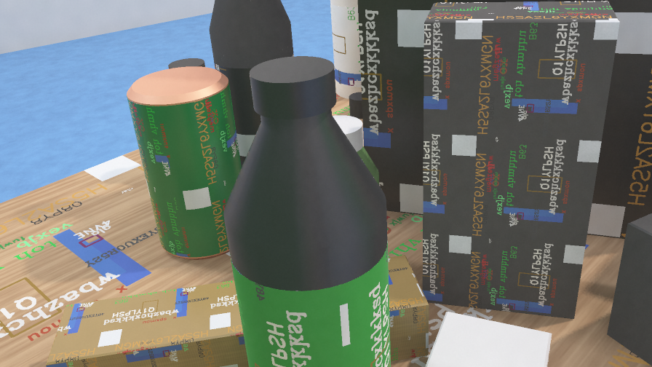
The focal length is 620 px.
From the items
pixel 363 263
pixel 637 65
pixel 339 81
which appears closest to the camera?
pixel 363 263

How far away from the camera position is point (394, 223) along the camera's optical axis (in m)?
0.465

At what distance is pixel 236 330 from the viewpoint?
31.6 centimetres

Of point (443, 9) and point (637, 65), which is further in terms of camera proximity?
point (637, 65)

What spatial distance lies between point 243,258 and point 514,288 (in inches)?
7.58

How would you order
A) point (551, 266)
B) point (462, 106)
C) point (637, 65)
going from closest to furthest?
point (462, 106), point (551, 266), point (637, 65)

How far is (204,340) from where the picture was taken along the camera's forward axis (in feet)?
1.026

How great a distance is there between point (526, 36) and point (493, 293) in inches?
5.97

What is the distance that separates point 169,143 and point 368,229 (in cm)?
20.6

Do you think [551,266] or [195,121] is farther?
[195,121]

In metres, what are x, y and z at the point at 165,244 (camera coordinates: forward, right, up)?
(0.440, -0.113, -0.043)

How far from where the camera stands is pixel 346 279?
0.228 metres

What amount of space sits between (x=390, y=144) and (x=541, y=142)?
15.1 cm

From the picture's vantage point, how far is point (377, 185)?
24.3cm

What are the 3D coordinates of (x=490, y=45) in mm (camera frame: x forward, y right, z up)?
(298, 79, 66)

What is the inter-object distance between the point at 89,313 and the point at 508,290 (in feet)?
0.769

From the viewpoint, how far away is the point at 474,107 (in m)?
0.315

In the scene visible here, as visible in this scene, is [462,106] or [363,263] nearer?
[363,263]

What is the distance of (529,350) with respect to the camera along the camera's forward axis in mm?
299

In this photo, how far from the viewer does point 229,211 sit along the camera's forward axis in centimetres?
23.6

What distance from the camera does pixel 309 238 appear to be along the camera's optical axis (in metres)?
0.217

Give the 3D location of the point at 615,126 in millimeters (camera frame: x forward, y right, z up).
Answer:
(393, 182, 36)

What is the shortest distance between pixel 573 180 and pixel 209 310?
0.201m
